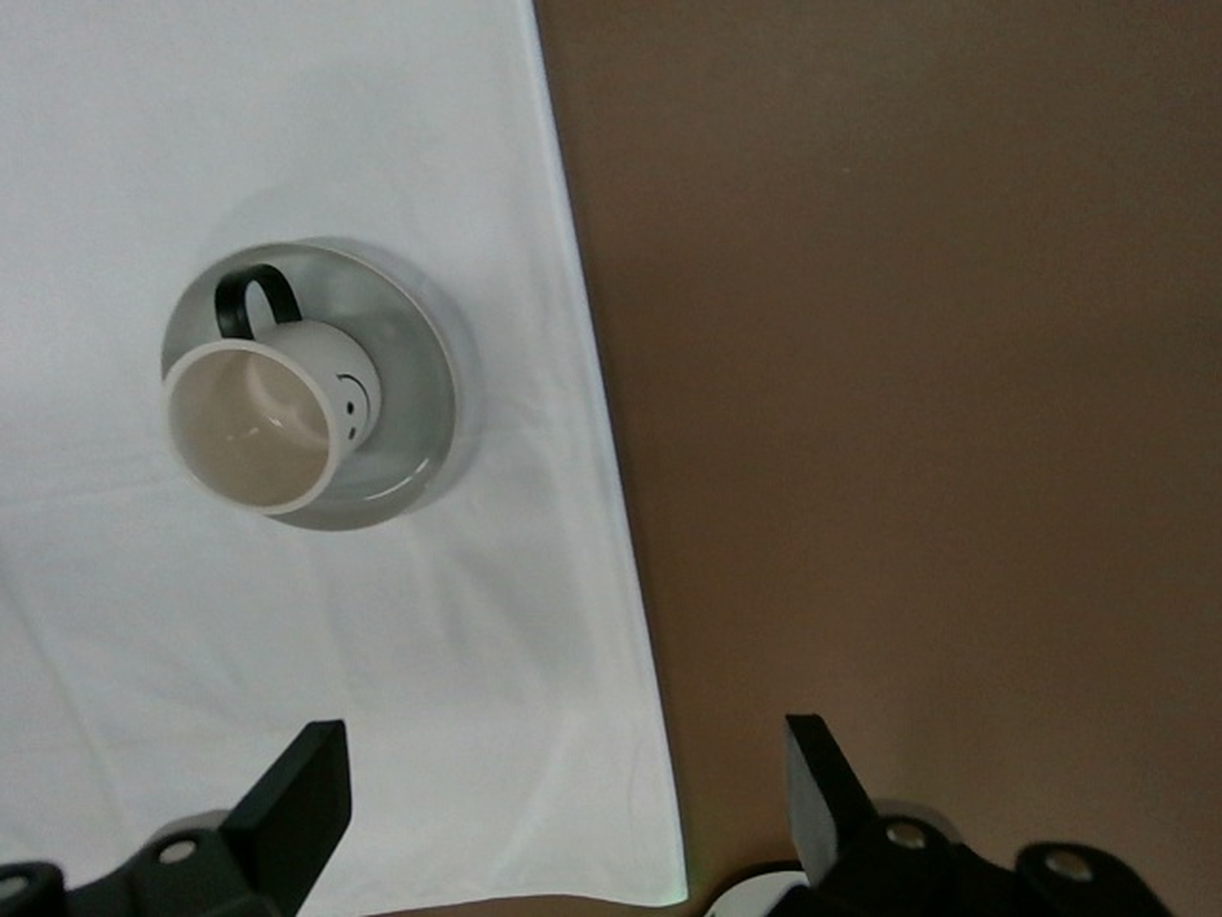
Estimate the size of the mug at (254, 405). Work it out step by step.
Actual size ~ 11.1 cm
Edge pixels: (195, 478), (323, 323)
Size in pixels = sqrt((323 - 195)**2 + (478 - 323)**2) = 201 px
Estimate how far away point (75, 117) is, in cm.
41.2
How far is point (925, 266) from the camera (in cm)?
41.6
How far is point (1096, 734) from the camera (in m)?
0.521
